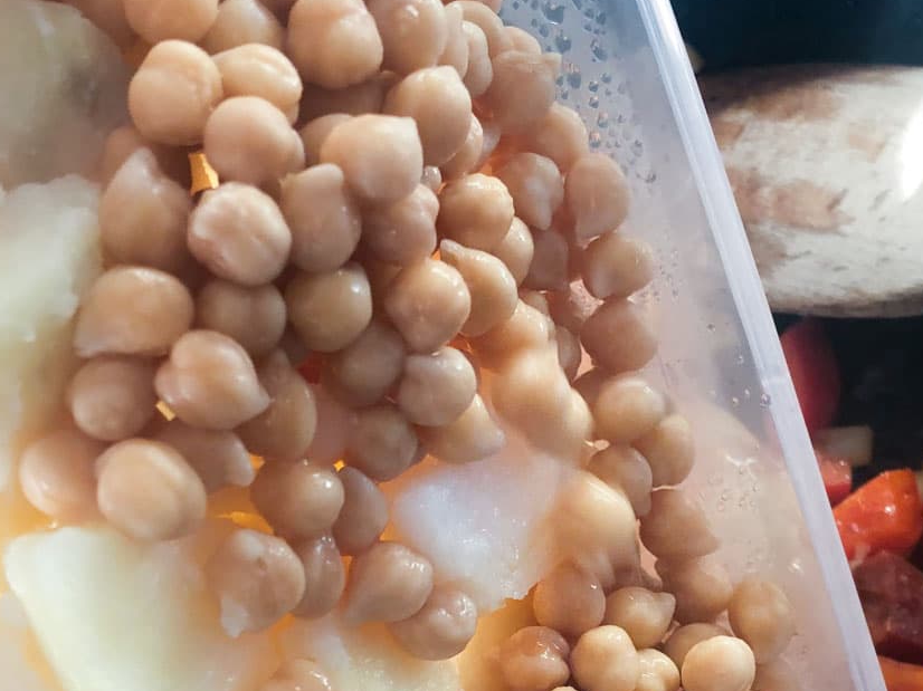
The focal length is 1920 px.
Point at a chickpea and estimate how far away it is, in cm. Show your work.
Position in the image: (143, 216)
Opposite edges: (139, 150), (149, 266)
Apparent span = sqrt((149 - 139)**2 + (266 - 150)**2) = 116 px
Actual span ~ 1.0 cm
Distance = focal length * actual span / apparent span = 1920 * 1.0 / 116 = 16.6 cm
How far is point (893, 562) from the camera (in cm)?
25.5
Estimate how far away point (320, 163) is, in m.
0.175
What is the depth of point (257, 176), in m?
0.170
